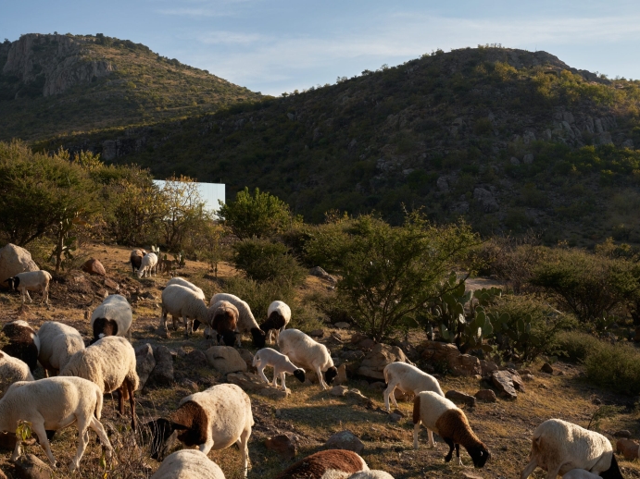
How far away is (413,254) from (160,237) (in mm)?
12331

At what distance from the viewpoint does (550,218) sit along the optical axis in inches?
1400

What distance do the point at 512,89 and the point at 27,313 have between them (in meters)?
46.5

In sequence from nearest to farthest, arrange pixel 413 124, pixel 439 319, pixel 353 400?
pixel 353 400 → pixel 439 319 → pixel 413 124

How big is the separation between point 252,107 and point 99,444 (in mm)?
54135

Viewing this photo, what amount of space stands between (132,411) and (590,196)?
3626 cm

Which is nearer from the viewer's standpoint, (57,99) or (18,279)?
(18,279)

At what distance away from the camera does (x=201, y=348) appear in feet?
33.7

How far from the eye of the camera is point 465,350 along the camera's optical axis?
13.2m

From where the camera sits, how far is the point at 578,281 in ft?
65.6

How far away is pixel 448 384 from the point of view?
11144mm

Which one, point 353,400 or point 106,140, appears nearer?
point 353,400

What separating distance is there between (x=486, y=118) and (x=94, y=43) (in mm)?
57746

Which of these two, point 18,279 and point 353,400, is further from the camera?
point 18,279

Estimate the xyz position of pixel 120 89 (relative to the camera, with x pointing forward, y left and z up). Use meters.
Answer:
(64.83, 22.32, 16.87)

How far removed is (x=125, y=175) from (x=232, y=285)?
12.8 metres

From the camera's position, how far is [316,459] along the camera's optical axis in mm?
4945

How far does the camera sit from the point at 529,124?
149ft

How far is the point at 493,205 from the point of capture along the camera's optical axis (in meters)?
37.3

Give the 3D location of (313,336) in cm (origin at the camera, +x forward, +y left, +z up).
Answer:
(1264, 14, -211)

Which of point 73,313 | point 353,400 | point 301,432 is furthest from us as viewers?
point 73,313

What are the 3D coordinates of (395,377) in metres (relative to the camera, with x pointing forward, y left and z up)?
(9.06, -1.18, -2.15)

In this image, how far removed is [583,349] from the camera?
50.2 feet
